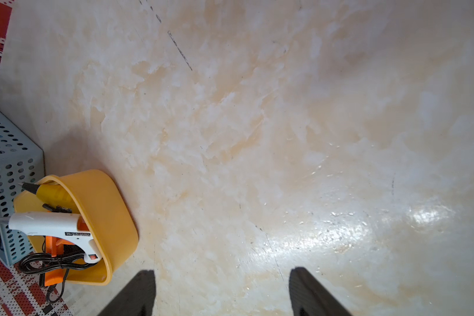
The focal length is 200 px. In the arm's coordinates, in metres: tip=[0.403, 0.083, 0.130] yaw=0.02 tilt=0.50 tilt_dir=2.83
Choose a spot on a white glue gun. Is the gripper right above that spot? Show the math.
White glue gun: pixel (58, 224)
Where the gripper would land: (275, 192)
Error right in the picture ≈ -0.274 m
Error up in the picture ≈ -0.071 m
Picture right, in the arm's axes = (cos(yaw), sin(yaw)) = (cos(0.02), sin(0.02)) = (1.000, 0.020)
Picture up, in the arm's axes = (-sin(yaw), cos(yaw)) = (-0.020, 1.000)
Move = error right * picture right + error up * picture up = -0.274 * (1.000, 0.020) + (-0.071) * (-0.020, 1.000) = (-0.273, -0.076) m
Target = tip + move = (0.403, 0.083) + (-0.273, -0.076) = (0.130, 0.007) m
Length of the move = sqrt((-0.273)^2 + (-0.076)^2) = 0.283 m
Lined up (within 0.02 m)? 0.283 >= 0.02, so no
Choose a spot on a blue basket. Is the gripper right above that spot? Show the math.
Blue basket: pixel (10, 156)
Where the gripper would land: (275, 192)
Error right in the picture ≈ -0.433 m
Error up in the picture ≈ 0.000 m
Picture right, in the arm's axes = (cos(yaw), sin(yaw)) = (cos(0.02), sin(0.02)) = (1.000, 0.020)
Picture up, in the arm's axes = (-sin(yaw), cos(yaw)) = (-0.020, 1.000)
Move = error right * picture right + error up * picture up = -0.433 * (1.000, 0.020) + 0.000 * (-0.020, 1.000) = (-0.433, -0.009) m
Target = tip + move = (0.403, 0.083) + (-0.433, -0.009) = (-0.030, 0.074) m
Length of the move = sqrt((-0.433)^2 + (-0.009)^2) = 0.433 m
Lined up (within 0.02 m)? 0.433 >= 0.02, so no
